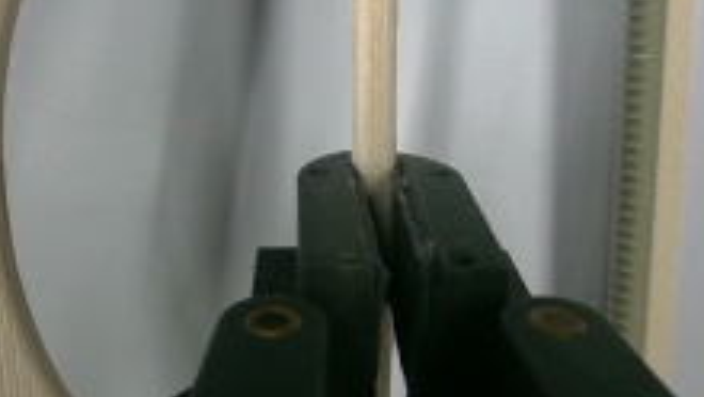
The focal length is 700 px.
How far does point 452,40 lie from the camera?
131 millimetres

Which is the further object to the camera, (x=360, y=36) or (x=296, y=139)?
(x=296, y=139)

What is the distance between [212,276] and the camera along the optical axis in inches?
5.57

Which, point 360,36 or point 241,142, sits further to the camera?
point 241,142

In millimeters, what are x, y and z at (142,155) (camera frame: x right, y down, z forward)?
(-42, -9, 137)

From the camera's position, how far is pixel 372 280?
71mm

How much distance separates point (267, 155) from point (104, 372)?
59mm

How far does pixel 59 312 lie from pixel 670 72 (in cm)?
12.9

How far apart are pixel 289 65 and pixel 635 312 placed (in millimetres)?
80

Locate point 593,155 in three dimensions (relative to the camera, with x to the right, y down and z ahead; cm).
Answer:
(4.5, -0.8, 13.3)

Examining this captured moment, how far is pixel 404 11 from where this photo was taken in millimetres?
130

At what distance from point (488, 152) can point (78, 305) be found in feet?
0.29

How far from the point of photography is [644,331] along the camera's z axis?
136 millimetres

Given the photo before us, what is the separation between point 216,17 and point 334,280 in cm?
7.9

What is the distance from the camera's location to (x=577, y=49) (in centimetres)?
13.0

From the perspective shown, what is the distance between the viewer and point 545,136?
0.13 metres

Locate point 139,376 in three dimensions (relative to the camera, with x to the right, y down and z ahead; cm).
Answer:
(-4.5, 3.8, 14.6)

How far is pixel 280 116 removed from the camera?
5.30 inches

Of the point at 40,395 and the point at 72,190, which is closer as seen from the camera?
the point at 40,395

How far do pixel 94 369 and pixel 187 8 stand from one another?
0.257 ft

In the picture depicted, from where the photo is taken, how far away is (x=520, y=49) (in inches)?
5.14
